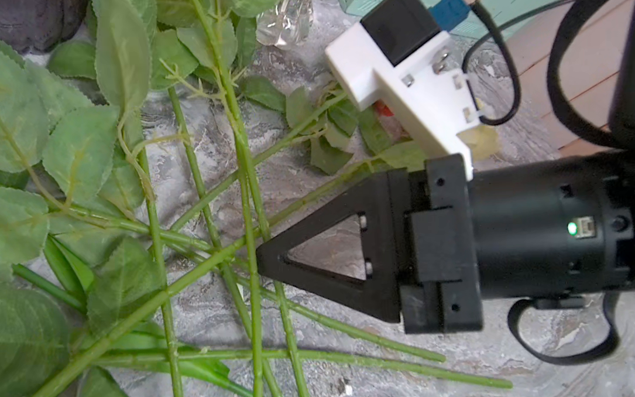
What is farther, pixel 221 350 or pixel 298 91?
pixel 298 91

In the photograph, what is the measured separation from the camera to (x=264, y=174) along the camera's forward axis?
279 mm

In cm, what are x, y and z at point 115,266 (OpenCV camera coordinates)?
(-9.6, 3.0, 17.0)

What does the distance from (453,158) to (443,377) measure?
0.185m

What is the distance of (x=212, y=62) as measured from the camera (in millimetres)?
239

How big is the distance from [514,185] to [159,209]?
17.3 cm

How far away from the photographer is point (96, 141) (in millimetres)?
173

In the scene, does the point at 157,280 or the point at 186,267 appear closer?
the point at 157,280

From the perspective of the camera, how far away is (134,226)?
0.186m

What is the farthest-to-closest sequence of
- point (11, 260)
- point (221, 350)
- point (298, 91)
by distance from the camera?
point (298, 91)
point (221, 350)
point (11, 260)

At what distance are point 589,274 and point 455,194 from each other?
0.058 m

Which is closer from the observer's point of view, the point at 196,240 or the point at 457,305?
the point at 457,305

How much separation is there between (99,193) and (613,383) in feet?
1.647

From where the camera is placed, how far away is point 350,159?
0.338m

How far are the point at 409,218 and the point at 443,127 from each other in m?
0.056

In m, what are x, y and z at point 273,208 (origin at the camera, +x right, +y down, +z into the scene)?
(-0.032, 0.007, 0.272)

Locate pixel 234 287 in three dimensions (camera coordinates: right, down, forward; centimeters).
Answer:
(-4.9, 4.9, 22.2)

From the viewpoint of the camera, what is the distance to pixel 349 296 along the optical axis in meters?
0.197

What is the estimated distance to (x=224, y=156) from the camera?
26.4 cm

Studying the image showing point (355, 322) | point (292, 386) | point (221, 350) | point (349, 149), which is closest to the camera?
point (221, 350)

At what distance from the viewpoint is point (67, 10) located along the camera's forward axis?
20.0 cm

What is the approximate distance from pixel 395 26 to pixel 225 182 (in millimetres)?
112

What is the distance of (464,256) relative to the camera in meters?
0.169
